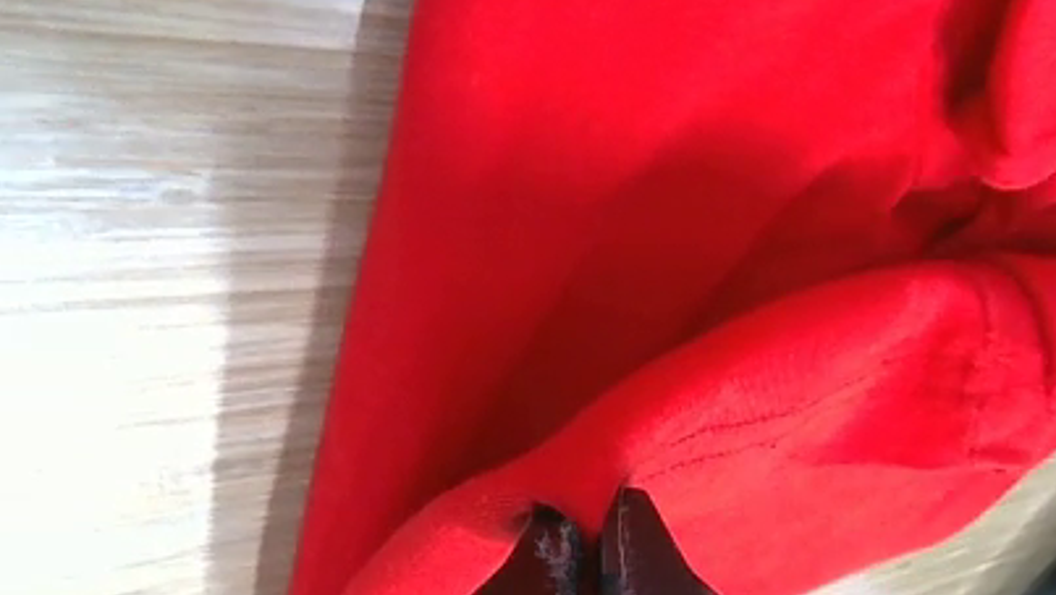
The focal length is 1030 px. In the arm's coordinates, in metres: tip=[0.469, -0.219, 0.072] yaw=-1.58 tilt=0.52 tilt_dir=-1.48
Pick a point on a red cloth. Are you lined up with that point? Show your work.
Red cloth: pixel (855, 69)
Going straight down, the gripper lands at: (473, 317)
Offset right in the image ~ 0.076 m
Offset up in the image ~ 0.026 m
Image right, in the arm's axes = (cos(yaw), sin(yaw)) = (cos(-1.58), sin(-1.58)) = (-0.009, -1.000)
Image up, in the arm's axes = (-sin(yaw), cos(yaw)) = (1.000, -0.009)
Move = offset right * image right + offset up * image up = 0.076 * (-0.009, -1.000) + 0.026 * (1.000, -0.009) = (0.025, -0.076) m
Target = tip + move = (0.469, -0.219) + (0.025, -0.076) = (0.494, -0.295) m
Length of the move = sqrt(0.025**2 + (-0.076)**2) = 0.080 m
Lined up (within 0.02 m)? 0.080 >= 0.02, so no
